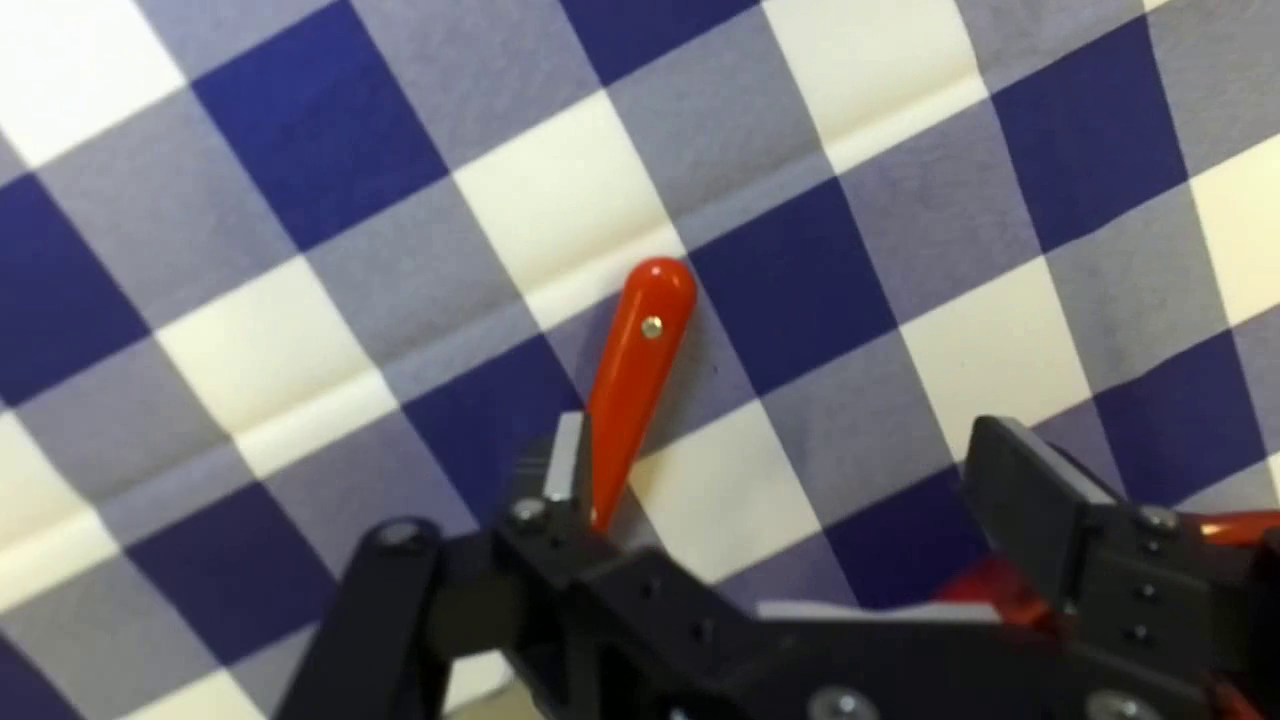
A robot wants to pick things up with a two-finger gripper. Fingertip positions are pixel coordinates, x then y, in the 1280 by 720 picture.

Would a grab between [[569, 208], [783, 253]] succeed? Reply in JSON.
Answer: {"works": false, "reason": "slips"}

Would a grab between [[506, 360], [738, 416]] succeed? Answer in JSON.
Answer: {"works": true}

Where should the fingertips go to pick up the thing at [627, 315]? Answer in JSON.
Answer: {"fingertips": [[553, 349], [700, 397]]}

